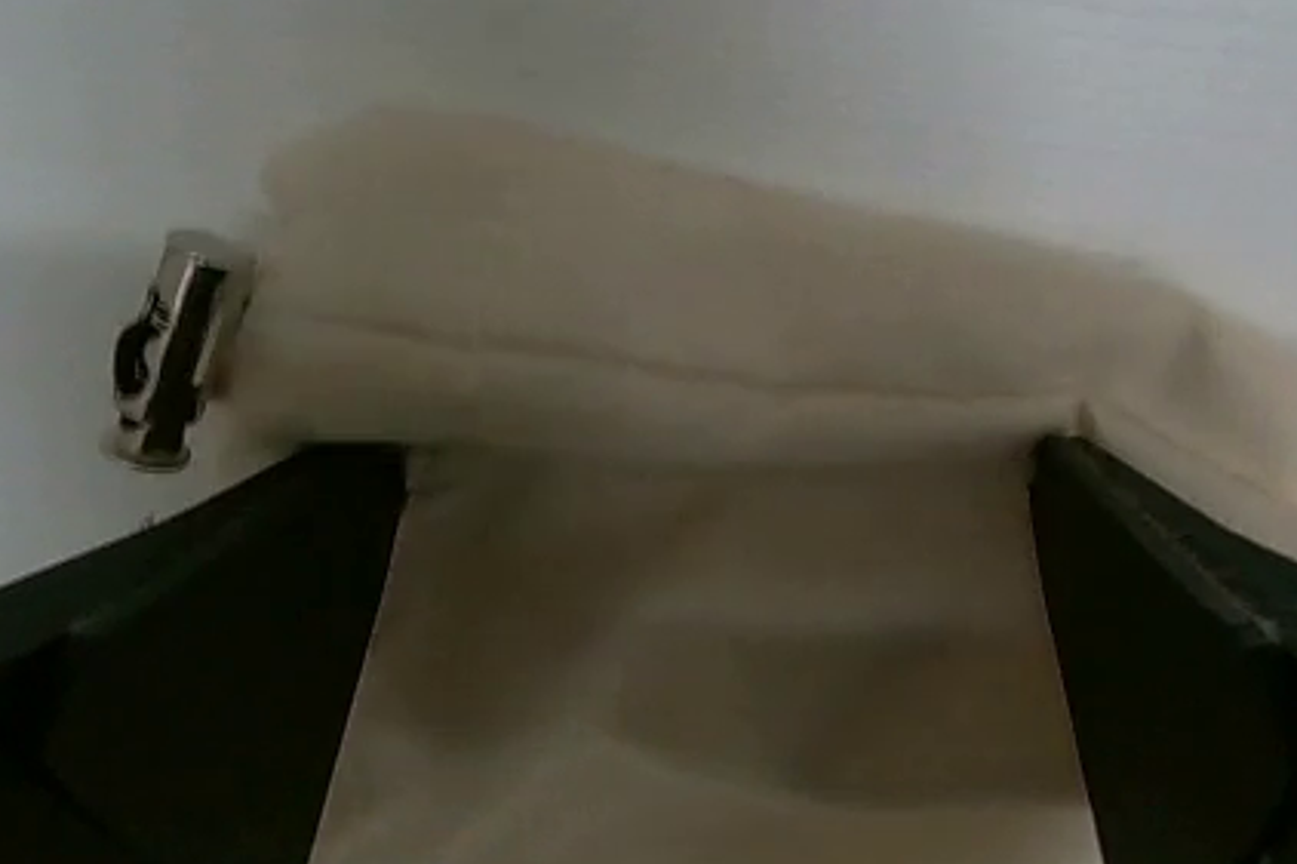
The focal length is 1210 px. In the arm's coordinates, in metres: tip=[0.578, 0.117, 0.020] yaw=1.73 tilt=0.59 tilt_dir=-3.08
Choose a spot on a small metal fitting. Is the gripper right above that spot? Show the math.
Small metal fitting: pixel (176, 348)
Spot straight below the gripper: (707, 460)
Gap right in the image ~ -0.054 m
Gap up in the image ~ 0.023 m
Image right, in the arm's axes = (cos(yaw), sin(yaw)) = (cos(1.73), sin(1.73)) = (-0.159, 0.987)
Image up, in the arm's axes = (-sin(yaw), cos(yaw)) = (-0.987, -0.159)
Move = gap right * image right + gap up * image up = -0.054 * (-0.159, 0.987) + 0.023 * (-0.987, -0.159) = (-0.014, -0.057) m
Target = tip + move = (0.578, 0.117) + (-0.014, -0.057) = (0.564, 0.060) m
Length of the move = sqrt((-0.014)**2 + (-0.057)**2) = 0.059 m
Lined up (within 0.02 m)? 0.059 >= 0.02, so no
